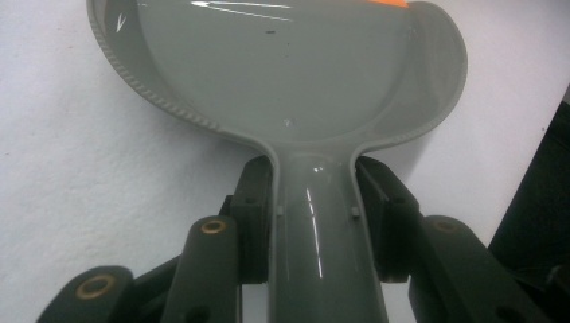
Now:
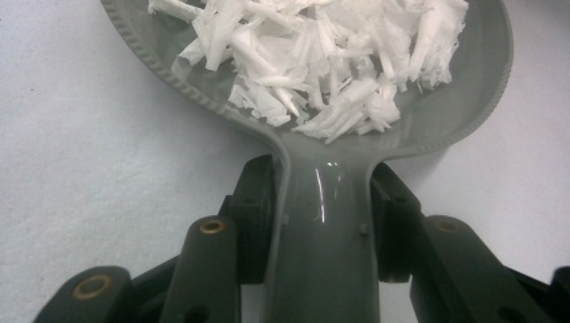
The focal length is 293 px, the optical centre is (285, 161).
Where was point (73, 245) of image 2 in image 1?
[138, 174]
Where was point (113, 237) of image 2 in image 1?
[165, 168]
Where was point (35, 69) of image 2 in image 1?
[100, 62]
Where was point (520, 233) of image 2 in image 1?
[478, 157]
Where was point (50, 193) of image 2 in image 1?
[119, 141]
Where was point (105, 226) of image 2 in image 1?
[158, 162]
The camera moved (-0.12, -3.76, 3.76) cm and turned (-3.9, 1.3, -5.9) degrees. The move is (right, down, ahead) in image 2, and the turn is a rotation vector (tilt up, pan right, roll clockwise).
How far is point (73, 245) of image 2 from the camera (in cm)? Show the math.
Match in image 1: (138, 174)
Lens distortion: small
With the camera's turn undone = (138, 174) rotated by (3.9, -1.3, 5.9) degrees = (130, 138)
Shift in y = 138 − 245 = -107 px
Pixels from centre = 138 − 161 = -23 px
Depth = (focal length × move down − pixels from centre × move ahead) / shift = (293 × (-3.76) − (-23) × 3.76) / (-107) = (-1101.68 − (-86.48)) / (-107) = -1015.2 / (-107) = 9.5 cm
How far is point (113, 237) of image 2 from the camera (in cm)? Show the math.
Match in image 1: (165, 168)
Lens distortion: small
With the camera's turn undone = (165, 168) rotated by (3.9, -1.3, 5.9) degrees = (158, 135)
Shift in y = 135 − 237 = -102 px
Pixels from centre = 135 − 161 = -26 px
Depth = (focal length × move down − pixels from centre × move ahead) / shift = (293 × (-3.76) − (-26) × 3.76) / (-102) = (-1101.68 − (-97.76)) / (-102) = -1003.92 / (-102) = 9.8 cm
